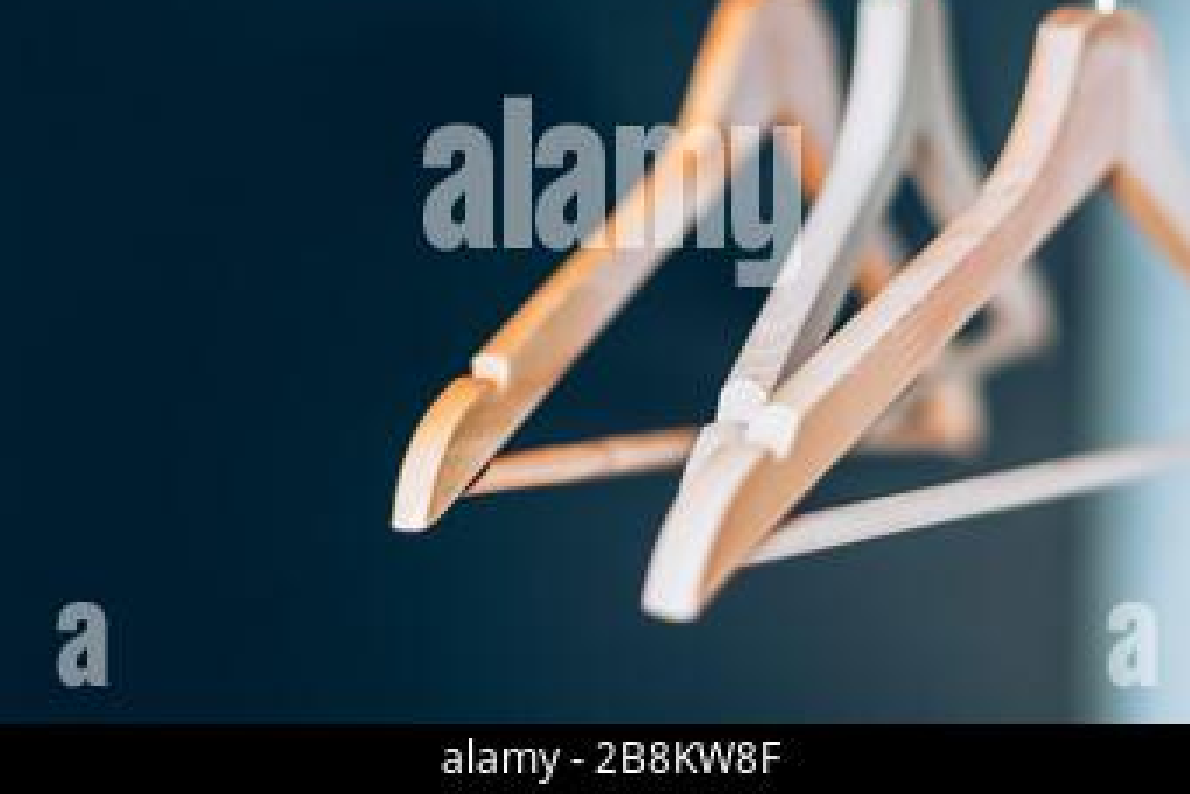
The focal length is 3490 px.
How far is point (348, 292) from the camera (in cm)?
121.3
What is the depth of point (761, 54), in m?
1.138
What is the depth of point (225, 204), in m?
1.168
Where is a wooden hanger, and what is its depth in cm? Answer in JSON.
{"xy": [953, 285], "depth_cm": 100.3}
